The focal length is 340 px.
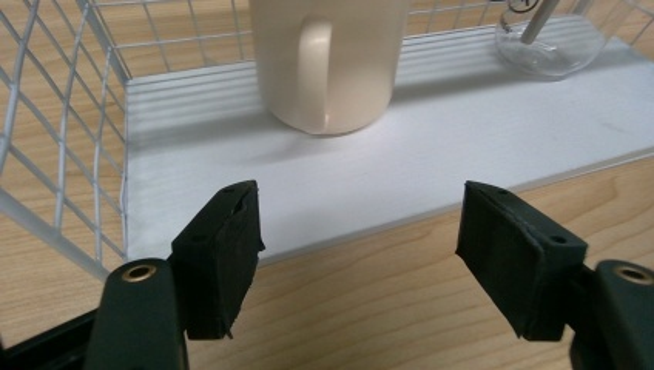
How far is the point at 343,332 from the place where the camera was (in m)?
0.153

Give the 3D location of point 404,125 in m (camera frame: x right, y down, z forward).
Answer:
(0.049, -0.037, 0.210)

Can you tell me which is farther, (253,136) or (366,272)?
(253,136)

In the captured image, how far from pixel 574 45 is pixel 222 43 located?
256 mm

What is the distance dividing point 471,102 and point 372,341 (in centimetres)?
16.6

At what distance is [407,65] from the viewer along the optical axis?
0.245 meters

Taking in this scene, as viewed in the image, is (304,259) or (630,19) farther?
(630,19)

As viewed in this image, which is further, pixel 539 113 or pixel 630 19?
pixel 630 19

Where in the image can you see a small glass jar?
[548,45]

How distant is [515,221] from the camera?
0.076 meters

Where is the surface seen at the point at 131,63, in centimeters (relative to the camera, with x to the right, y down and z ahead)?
(-14.9, -9.3, 25.4)

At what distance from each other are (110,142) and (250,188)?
0.166 meters

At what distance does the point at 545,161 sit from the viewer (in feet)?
0.653

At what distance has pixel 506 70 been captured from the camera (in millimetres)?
249

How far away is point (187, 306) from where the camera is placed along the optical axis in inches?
2.79

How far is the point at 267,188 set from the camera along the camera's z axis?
178 millimetres

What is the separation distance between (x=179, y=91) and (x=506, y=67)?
0.775 ft

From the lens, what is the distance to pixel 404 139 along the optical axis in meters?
0.203
